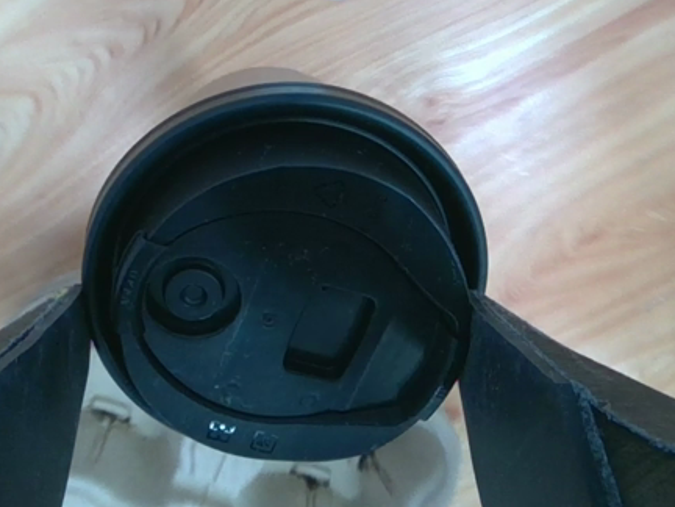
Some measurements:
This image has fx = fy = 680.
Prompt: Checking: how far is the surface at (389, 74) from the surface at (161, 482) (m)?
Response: 0.228 meters

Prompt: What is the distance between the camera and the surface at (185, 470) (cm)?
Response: 30.3 centimeters

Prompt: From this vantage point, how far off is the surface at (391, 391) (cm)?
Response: 14.2 centimeters

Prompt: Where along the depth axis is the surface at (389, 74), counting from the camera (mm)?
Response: 335 millimeters

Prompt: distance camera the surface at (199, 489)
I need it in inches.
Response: 12.1 inches

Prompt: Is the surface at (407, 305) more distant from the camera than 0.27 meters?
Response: no

